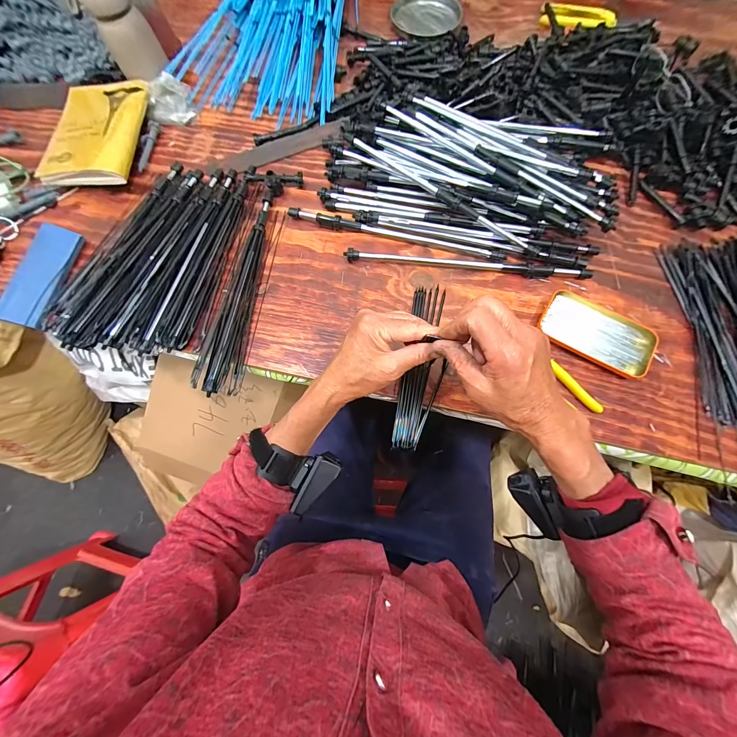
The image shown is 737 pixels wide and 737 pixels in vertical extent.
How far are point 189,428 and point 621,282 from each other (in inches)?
32.82

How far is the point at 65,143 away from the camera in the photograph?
0.512m

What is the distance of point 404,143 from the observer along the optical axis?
0.496m

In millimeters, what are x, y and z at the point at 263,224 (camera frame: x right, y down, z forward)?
(-166, -226, 502)

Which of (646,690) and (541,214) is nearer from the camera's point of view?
(646,690)

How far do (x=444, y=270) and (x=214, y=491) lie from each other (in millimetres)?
416

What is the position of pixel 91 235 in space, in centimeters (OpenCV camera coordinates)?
(-44.3, -21.3, 51.1)

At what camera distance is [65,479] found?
1062 mm

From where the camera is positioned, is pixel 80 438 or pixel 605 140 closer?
pixel 605 140

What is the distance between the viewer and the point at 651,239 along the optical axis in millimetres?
489

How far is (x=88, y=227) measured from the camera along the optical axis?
1.695 ft

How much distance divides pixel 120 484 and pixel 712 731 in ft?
4.589

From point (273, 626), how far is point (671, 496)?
881 millimetres

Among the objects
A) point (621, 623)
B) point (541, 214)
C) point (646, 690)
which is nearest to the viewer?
point (646, 690)

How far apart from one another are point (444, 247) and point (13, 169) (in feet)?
2.469

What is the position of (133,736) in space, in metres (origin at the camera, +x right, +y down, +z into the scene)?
(-0.115, 0.180, 0.156)

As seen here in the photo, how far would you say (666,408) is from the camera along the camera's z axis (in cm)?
41.6

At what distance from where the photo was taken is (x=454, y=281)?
1.564 feet

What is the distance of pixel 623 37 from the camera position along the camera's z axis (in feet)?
1.773

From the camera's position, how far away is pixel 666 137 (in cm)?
49.4

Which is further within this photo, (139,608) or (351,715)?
(139,608)

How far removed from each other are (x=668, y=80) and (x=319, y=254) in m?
0.602

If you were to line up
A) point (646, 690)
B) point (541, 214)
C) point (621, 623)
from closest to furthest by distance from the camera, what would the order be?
1. point (646, 690)
2. point (621, 623)
3. point (541, 214)
